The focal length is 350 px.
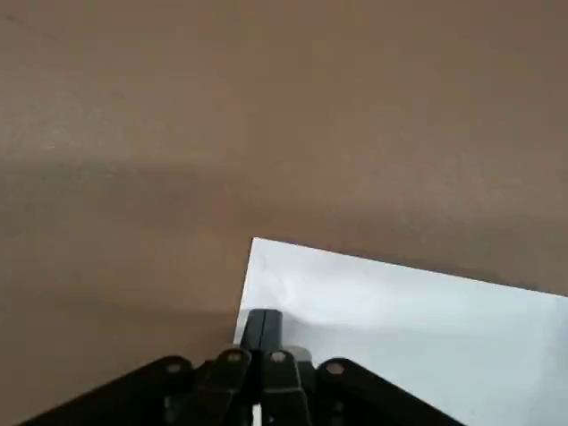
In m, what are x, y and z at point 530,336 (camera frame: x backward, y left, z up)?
(-0.163, -0.118, -0.059)

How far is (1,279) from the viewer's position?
0.15 metres

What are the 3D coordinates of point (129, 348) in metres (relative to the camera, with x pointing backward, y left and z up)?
(-0.153, 0.069, -0.061)

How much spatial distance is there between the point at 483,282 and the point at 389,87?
100 mm

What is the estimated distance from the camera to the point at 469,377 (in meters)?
0.16

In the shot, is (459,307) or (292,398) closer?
(292,398)

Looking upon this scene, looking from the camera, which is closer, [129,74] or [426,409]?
[426,409]

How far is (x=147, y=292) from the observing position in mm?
153

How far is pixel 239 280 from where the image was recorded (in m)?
0.15

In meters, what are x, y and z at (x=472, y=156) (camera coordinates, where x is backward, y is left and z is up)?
(-0.158, -0.086, 0.026)

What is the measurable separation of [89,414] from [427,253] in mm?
140

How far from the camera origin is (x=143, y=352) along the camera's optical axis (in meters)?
0.15

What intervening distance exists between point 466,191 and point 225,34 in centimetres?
12.8

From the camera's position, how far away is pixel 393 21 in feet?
0.50

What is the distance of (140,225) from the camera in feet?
0.50

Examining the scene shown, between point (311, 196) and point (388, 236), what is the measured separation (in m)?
0.04

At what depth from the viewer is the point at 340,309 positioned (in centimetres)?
15.8

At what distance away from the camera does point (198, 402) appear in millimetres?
80

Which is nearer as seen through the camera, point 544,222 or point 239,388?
point 239,388

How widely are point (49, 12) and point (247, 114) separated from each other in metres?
0.09
